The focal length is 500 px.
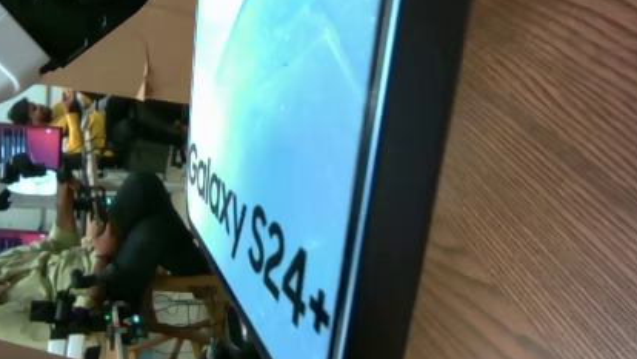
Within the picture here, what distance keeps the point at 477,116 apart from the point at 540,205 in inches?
2.80

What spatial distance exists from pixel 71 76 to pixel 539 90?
64.1 centimetres

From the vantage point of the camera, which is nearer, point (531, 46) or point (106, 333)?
point (531, 46)

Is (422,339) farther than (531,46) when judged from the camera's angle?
Yes

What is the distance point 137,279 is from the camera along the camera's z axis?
1635mm

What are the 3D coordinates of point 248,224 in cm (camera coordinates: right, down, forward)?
(-1.0, 0.6, 7.1)

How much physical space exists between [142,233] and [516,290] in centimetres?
152.2

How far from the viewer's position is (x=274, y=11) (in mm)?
62

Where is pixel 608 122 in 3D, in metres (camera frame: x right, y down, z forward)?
(0.140, -0.027, 0.260)

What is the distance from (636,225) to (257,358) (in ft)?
0.735

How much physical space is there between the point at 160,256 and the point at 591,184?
1.593 m

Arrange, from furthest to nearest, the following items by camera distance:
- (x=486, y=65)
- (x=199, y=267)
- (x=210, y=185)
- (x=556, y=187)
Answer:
(x=199, y=267) > (x=486, y=65) > (x=556, y=187) > (x=210, y=185)

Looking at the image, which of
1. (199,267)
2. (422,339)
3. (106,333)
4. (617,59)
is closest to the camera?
(617,59)

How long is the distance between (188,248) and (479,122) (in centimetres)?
157.0

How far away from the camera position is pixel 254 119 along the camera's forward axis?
0.069m

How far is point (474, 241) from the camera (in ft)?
1.058

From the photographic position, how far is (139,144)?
9.142ft

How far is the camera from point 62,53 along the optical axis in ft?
0.614

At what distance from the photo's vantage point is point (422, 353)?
1.155 feet

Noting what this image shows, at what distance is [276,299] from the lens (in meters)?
0.060

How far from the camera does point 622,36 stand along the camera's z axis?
0.257 meters

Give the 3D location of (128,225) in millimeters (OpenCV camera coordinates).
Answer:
(-647, 157, 1636)

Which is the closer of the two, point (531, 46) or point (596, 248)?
point (596, 248)
